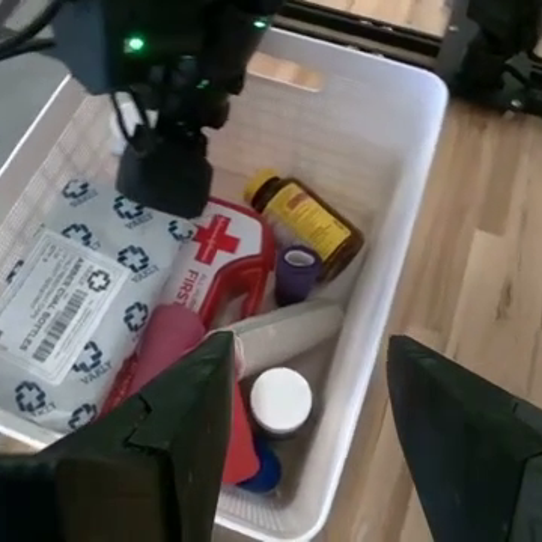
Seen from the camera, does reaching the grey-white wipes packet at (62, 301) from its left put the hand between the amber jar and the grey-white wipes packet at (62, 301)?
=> no
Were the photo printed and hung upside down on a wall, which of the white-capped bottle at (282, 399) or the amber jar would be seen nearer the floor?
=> the amber jar
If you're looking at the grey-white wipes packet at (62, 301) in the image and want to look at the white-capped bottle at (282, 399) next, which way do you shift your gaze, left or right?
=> right
